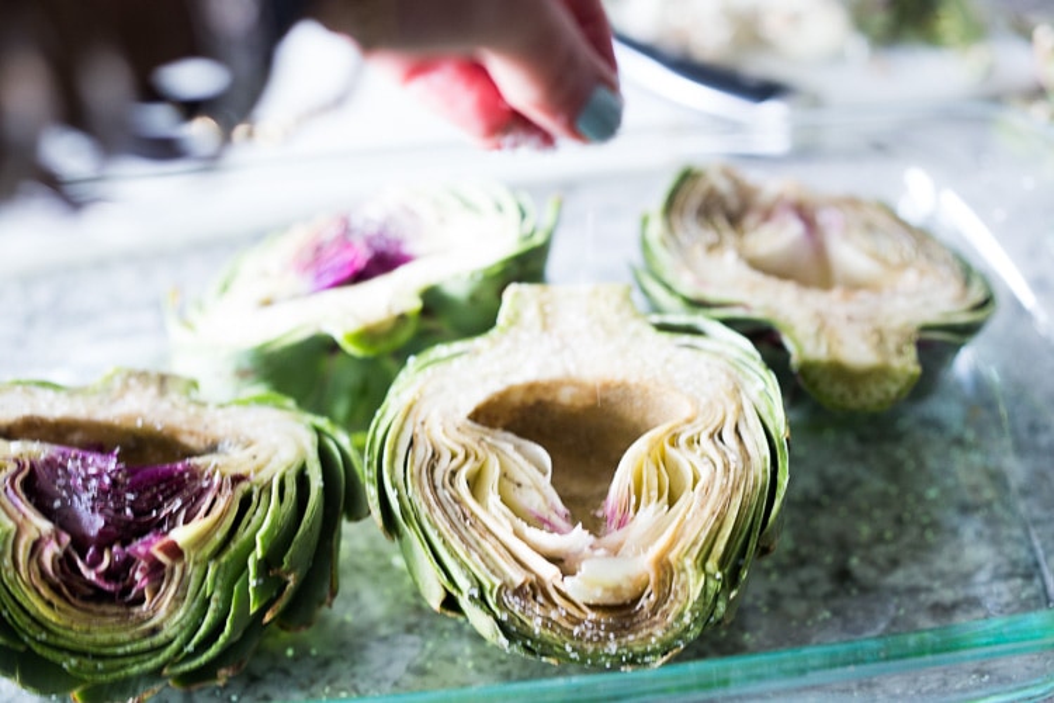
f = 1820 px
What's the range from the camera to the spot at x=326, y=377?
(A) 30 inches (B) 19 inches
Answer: B
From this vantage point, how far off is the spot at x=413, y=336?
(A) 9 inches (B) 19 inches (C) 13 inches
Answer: B
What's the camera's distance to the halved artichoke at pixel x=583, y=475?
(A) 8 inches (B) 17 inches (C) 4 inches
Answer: B
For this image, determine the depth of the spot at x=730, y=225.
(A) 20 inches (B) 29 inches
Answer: A
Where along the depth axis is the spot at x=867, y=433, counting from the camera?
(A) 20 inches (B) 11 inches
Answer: A
